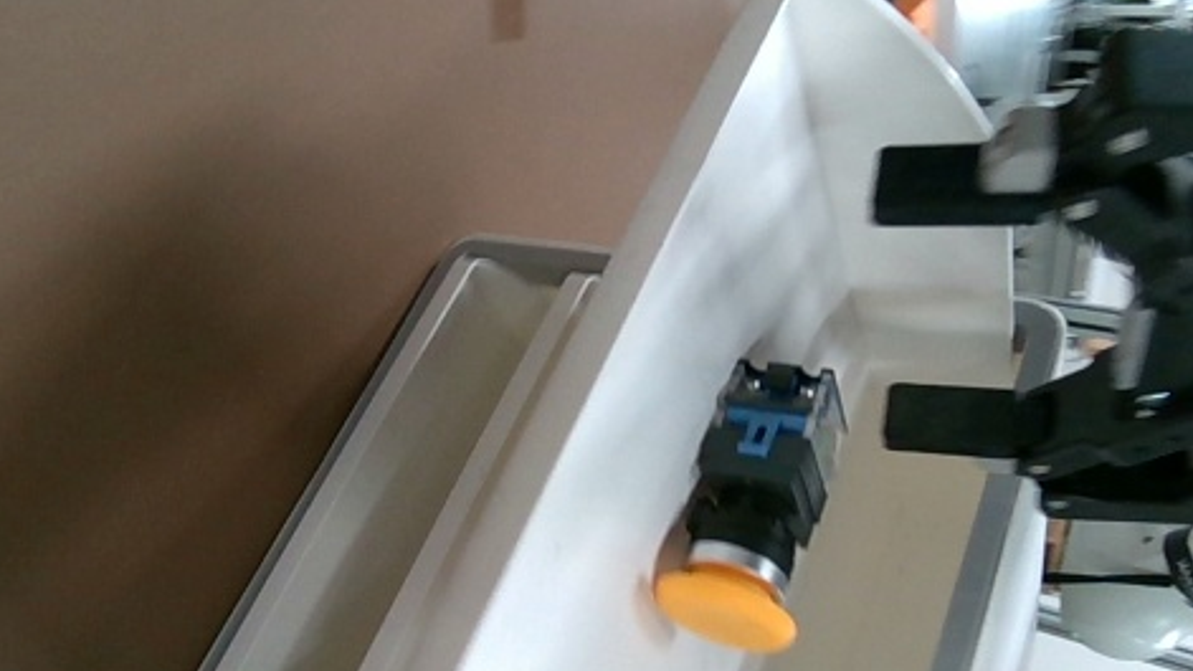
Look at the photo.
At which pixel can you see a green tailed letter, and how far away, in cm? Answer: I can't answer that: there isn't a green tailed letter in the photo.
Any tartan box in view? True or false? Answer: False.
